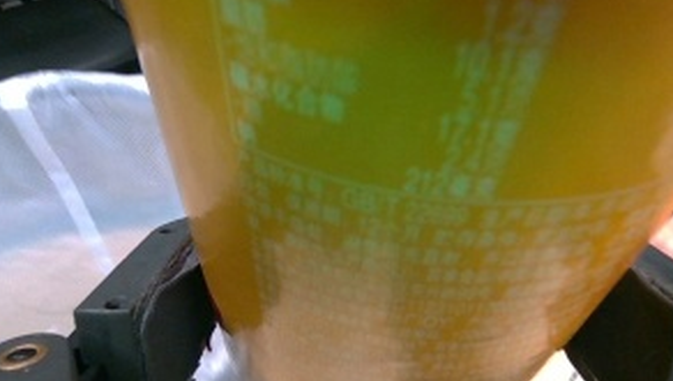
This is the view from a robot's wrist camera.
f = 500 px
How far are the surface at <565, 312> and the orange can near <429, 213> from each other? [cm] Answer in a sentence.

Taking depth into account, the surface at <565, 312> and the orange can near <429, 213> are 2.9 cm apart.

What is the distance between the camera and the orange can near <429, 213>? [cm] Answer in a sentence.

Looking through the camera, the orange can near <429, 213> is about 4.5 cm away.

Under 2 cm from the camera, the surface at <441, 61>?

nope

Now find how far the surface at <84, 359> is from the surface at <441, 61>. [cm] Answer in a sentence.

The estimated distance from the surface at <84, 359> to the surface at <441, 61> is 6.2 cm.

Estimate the true distance between the surface at <121, 181> and the surface at <185, 361>. [cm] Answer in a sentence.

The surface at <121, 181> and the surface at <185, 361> are 27.9 cm apart.

Determine whether the surface at <121, 181> or the surface at <185, 361> is closer to the camera. Answer in a sentence.

In the comparison between the surface at <121, 181> and the surface at <185, 361>, the closer to the camera is the surface at <185, 361>.

Is the surface at <93, 33> less than 60 cm away from where the picture was taken?

nope

